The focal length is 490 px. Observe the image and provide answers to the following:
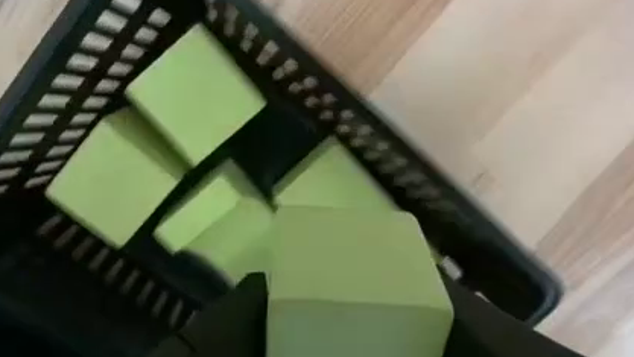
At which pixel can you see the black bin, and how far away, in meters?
[12,189], 0.143 meters

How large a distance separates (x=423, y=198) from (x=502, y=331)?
0.258 feet

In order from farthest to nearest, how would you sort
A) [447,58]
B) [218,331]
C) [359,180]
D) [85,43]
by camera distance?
1. [447,58]
2. [359,180]
3. [85,43]
4. [218,331]

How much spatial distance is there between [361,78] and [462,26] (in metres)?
0.040

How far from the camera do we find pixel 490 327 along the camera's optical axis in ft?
0.251

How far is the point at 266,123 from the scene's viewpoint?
175mm

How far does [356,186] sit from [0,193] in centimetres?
10.5

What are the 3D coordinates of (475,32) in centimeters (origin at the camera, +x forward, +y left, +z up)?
(18.3, -5.6, 5.2)

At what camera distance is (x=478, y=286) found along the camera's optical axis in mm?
162

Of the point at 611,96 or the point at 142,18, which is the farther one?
the point at 611,96

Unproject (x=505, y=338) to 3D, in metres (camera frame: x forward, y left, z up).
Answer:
(0.073, -0.028, -0.024)

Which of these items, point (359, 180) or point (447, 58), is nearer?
point (359, 180)

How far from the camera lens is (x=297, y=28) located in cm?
17.5

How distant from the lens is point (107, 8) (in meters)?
0.121

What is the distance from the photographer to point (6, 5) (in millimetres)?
161

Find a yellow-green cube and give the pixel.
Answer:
[348,324]

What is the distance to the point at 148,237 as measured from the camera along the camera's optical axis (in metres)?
0.180

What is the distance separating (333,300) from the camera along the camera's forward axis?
0.246 feet

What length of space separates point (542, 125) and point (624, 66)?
0.119 feet
